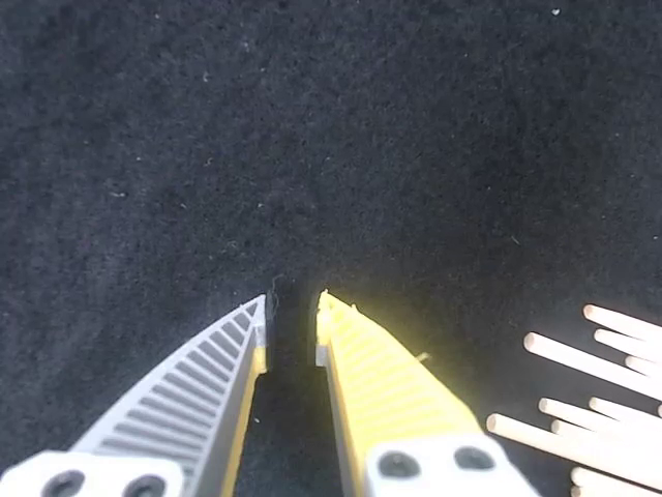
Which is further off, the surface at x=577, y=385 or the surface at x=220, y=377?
Depth comparison of the surface at x=577, y=385 and the surface at x=220, y=377: the farther is the surface at x=577, y=385.
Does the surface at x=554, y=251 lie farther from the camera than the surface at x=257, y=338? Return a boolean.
true
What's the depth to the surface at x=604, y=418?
The surface at x=604, y=418 is at a depth of 150 mm.
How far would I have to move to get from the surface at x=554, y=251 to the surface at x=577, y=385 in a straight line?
The direct distance between the surface at x=554, y=251 and the surface at x=577, y=385 works out to 43 mm.
